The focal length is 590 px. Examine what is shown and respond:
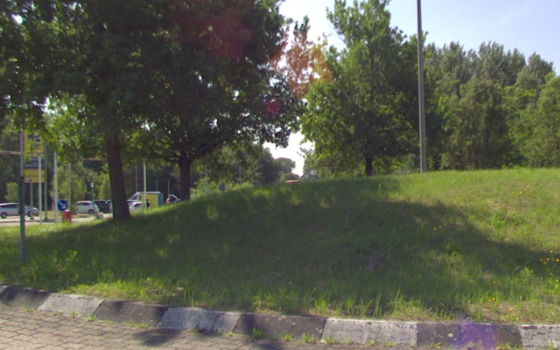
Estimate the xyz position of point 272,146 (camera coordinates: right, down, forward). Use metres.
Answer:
(-0.26, -1.16, 25.45)

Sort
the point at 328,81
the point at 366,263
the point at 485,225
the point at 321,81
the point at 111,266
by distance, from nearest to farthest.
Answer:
the point at 366,263, the point at 111,266, the point at 485,225, the point at 328,81, the point at 321,81

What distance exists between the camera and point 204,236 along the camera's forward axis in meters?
10.5

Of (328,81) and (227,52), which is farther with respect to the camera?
(328,81)

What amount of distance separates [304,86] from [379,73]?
12.2 feet

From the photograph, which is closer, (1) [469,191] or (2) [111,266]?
(2) [111,266]

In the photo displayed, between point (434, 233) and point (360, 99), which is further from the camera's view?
point (360, 99)

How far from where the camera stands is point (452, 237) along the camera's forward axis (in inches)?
334

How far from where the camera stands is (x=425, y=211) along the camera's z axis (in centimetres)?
976

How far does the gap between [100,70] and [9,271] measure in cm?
356

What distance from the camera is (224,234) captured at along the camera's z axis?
10340mm

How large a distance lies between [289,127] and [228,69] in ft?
46.1

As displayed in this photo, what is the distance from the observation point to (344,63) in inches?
1044

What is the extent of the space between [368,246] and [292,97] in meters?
14.1

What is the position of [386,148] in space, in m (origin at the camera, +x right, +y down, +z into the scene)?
(4.51, -1.09, 24.74)

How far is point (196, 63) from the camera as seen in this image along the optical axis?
11.1m

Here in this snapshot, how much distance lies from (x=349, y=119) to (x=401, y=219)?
14661 millimetres

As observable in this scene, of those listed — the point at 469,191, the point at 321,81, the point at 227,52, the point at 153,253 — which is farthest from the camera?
the point at 321,81

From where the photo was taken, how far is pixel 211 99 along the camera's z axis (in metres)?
10.8

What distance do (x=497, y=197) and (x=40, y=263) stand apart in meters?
7.44

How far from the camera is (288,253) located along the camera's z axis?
8.75 meters

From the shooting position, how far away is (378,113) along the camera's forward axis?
941 inches

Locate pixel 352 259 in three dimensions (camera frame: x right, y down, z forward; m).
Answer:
(0.97, 1.09, 7.87)
